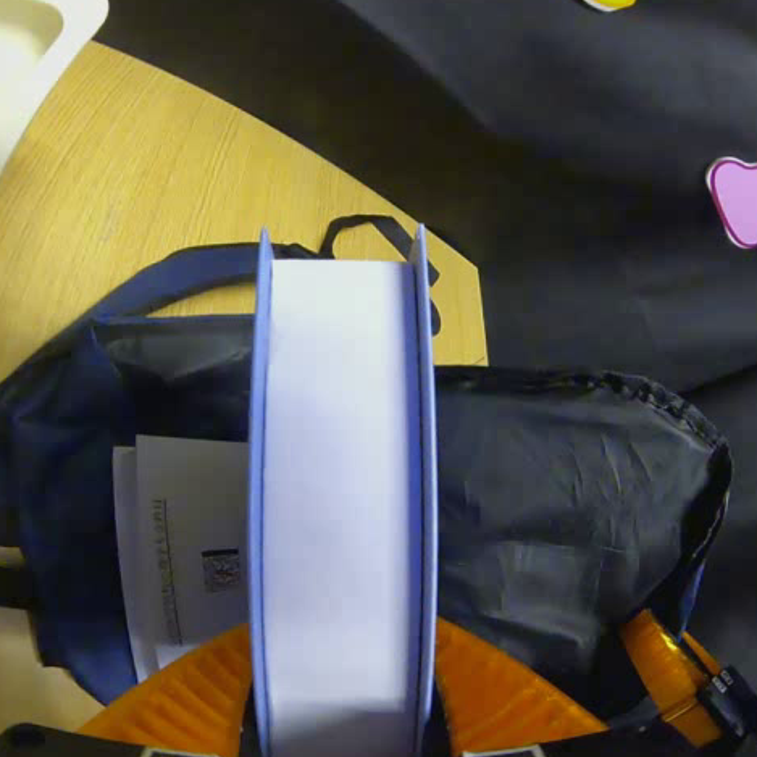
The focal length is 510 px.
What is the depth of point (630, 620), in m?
0.244
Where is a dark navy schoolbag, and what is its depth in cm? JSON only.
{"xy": [585, 501], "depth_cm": 25.8}
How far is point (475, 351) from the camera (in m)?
0.617
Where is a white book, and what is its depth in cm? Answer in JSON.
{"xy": [173, 549], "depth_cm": 25.3}
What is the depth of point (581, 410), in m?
0.261
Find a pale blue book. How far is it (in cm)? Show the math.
Location: (342, 517)
Edge pixels: (244, 550), (436, 550)
Span in pixels = 436 - 244 = 192 px
True span: about 4.3 cm
Distance from the camera = focal length * true span / span in pixels = 510 * 4.3 / 192 = 11.4 cm
